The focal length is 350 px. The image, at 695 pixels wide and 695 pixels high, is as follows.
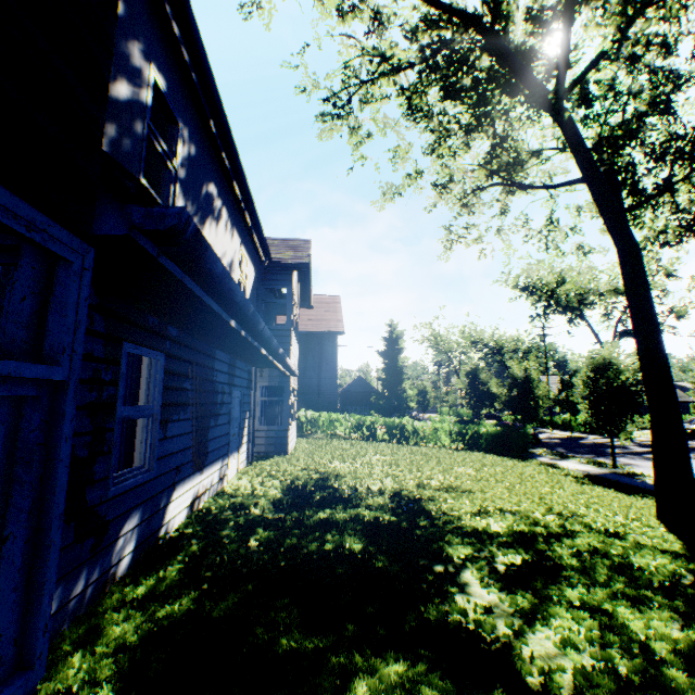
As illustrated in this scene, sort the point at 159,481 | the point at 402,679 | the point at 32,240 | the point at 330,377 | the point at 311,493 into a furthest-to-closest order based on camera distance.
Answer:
the point at 330,377
the point at 311,493
the point at 159,481
the point at 402,679
the point at 32,240

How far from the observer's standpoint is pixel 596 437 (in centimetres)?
3253

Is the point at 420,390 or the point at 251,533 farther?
the point at 420,390

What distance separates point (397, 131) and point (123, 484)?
18704mm

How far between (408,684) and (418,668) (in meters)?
0.16

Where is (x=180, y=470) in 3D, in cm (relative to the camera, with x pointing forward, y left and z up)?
(540, 259, -191)

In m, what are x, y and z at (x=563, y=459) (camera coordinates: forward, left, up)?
(19.92, -12.36, -6.44)

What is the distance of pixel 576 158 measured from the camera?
9922 millimetres

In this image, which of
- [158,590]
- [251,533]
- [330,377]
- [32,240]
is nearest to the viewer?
[32,240]

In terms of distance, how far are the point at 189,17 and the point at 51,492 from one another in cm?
578

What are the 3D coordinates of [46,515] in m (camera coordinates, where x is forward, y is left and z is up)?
(1.26, 1.09, -0.61)

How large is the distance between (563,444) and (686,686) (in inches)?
1156

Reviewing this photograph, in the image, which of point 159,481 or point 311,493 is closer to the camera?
point 159,481

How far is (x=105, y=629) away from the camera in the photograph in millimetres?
2898

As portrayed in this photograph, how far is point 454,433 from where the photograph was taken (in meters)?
21.5

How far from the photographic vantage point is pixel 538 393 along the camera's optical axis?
24.4 m

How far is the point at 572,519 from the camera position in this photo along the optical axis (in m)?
7.45

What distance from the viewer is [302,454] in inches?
478

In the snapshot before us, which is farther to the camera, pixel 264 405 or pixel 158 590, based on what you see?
pixel 264 405

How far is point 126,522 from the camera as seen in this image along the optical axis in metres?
3.87

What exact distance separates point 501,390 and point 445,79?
65.3 ft

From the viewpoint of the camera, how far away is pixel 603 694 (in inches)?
99.3

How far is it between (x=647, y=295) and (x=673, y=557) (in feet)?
21.6
